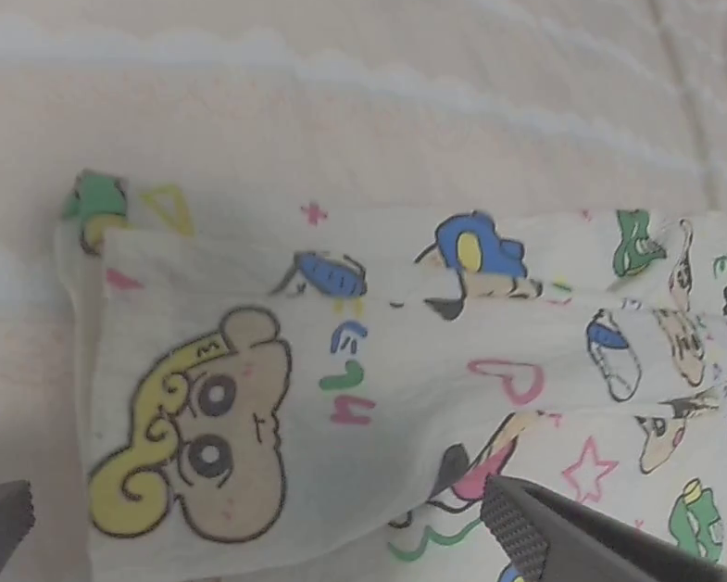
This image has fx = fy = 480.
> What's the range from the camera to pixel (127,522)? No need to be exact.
About 3 inches from the camera.
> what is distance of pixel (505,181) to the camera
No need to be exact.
I'd estimate 8 inches.
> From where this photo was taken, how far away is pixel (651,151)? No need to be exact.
I'd say 11 inches.
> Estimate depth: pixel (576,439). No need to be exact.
Roughly 6 inches.
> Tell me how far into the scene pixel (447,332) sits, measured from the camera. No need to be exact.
Maybe 5 inches.
